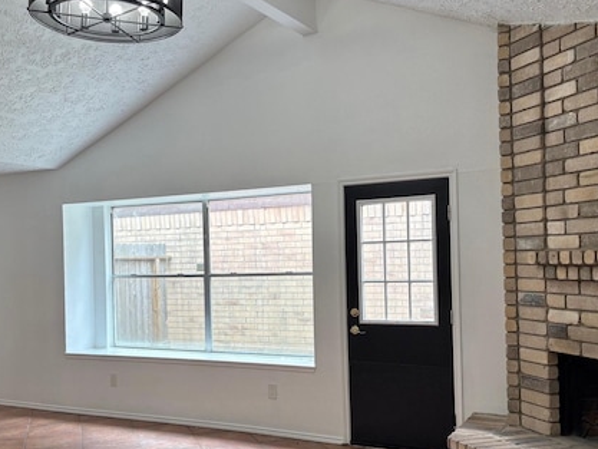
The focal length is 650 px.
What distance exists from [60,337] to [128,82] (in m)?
2.43

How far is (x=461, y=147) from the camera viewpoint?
14.1ft

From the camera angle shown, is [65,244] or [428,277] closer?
[428,277]

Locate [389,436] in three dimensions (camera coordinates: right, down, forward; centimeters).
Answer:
(63, 147, 450)

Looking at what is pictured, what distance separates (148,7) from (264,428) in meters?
3.36

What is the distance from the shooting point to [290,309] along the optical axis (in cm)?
536

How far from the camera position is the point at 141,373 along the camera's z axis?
17.9ft

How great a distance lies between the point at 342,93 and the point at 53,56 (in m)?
1.98

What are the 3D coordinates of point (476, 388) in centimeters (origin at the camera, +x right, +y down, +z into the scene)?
(114, 105, 423)

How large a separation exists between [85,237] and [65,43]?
2286mm

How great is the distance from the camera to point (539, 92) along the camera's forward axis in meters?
3.78

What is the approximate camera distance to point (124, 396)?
5.51 metres

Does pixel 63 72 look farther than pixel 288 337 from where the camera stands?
No

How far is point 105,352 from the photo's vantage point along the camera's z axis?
5797 millimetres

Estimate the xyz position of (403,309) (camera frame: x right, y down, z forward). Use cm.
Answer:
(71, 58, 449)

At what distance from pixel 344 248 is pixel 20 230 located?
3244mm

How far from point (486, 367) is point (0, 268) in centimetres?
451

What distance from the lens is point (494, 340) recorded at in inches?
165

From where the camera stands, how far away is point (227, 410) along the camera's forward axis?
5.09m

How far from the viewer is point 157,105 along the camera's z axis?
5416mm

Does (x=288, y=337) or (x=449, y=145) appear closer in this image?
(x=449, y=145)
